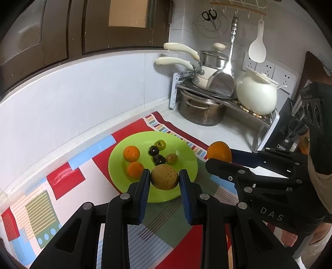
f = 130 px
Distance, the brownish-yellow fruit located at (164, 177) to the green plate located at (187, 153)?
239 millimeters
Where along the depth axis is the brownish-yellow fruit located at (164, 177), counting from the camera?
107 millimeters
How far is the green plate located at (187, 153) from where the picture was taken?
338 millimeters
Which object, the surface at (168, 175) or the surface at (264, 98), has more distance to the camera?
The surface at (264, 98)
